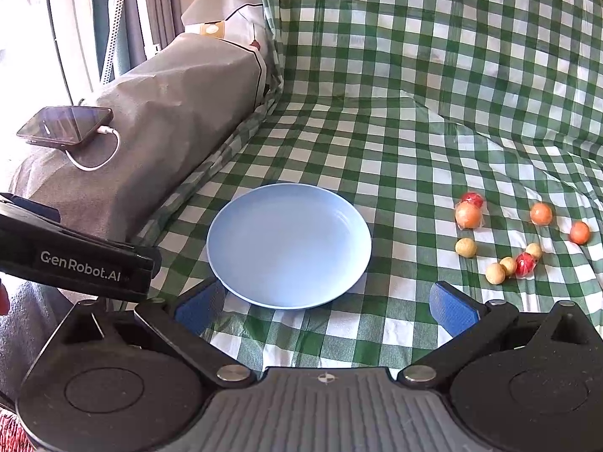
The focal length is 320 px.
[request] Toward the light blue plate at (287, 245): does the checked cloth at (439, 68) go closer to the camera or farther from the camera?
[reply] closer
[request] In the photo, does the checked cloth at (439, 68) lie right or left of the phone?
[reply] right
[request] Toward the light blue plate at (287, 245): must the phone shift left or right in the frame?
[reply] right
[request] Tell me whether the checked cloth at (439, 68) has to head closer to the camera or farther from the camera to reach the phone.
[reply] closer
